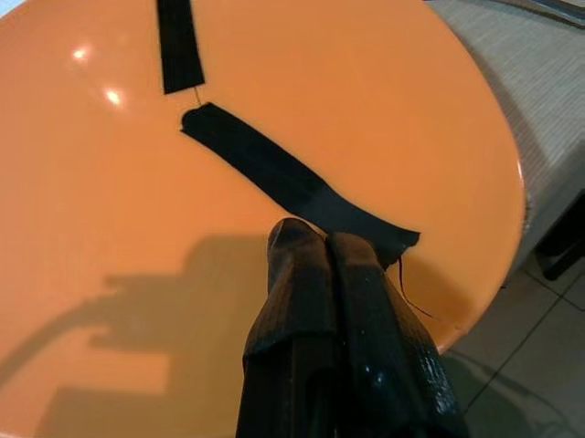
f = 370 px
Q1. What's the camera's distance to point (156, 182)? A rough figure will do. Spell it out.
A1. Thirteen centimetres.

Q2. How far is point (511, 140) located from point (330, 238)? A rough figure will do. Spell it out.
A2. Eight centimetres.

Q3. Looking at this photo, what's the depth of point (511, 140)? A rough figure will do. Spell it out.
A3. Twelve centimetres.

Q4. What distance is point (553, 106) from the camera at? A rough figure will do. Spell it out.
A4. Thirteen centimetres.

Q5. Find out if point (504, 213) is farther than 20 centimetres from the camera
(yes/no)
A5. No.

